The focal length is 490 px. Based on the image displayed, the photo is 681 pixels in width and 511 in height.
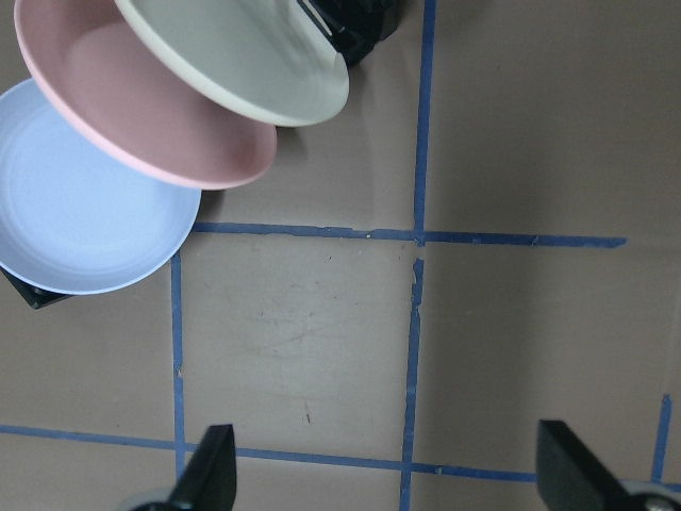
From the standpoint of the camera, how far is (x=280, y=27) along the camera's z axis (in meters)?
0.416

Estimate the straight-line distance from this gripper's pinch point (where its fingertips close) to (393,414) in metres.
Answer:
0.354

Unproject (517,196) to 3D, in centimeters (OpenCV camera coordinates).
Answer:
(15.9, -5.6, 45.1)

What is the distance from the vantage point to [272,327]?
1.630 ft

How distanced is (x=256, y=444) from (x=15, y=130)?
384mm

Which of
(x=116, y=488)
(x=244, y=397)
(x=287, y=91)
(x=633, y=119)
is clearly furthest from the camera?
(x=116, y=488)

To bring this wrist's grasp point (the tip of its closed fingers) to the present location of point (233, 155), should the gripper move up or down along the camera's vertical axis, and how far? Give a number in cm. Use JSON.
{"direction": "up", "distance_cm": 14.0}

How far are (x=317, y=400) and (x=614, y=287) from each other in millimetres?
304

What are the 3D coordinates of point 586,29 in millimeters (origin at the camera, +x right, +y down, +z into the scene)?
(209, -196, 423)

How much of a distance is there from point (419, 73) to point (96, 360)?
0.438 metres

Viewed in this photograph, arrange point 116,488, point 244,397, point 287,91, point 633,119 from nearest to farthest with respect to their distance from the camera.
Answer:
point 287,91 < point 633,119 < point 244,397 < point 116,488

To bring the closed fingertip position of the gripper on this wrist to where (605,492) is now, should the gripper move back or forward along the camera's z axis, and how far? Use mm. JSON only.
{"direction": "back", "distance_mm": 50}

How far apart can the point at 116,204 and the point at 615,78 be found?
469 millimetres

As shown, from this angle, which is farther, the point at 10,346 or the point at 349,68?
the point at 10,346

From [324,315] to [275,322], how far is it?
0.050m

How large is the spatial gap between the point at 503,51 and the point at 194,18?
261mm

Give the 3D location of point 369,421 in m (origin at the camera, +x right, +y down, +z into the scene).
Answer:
(0.027, 0.166, 0.501)

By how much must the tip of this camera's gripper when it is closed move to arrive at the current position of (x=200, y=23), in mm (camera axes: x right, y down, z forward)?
(-113, -222, 186)

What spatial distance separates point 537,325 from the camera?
1.530ft

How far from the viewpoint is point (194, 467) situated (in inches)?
4.76

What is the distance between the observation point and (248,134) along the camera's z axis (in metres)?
0.416

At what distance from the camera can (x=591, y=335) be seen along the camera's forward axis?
1.514ft

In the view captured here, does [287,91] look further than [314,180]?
No

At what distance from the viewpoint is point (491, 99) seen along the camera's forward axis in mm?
440

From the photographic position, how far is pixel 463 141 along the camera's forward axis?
1.471 feet

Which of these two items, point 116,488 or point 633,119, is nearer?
point 633,119

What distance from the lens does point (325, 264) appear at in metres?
0.481
